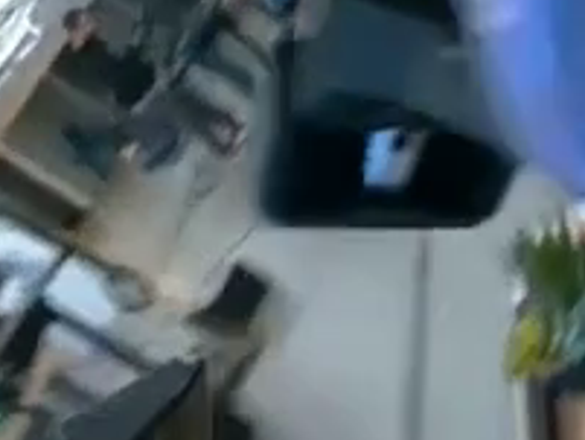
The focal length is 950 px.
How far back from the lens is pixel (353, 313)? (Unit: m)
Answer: 3.82
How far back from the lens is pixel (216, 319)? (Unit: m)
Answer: 4.64
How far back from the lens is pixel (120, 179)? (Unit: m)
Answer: 4.86
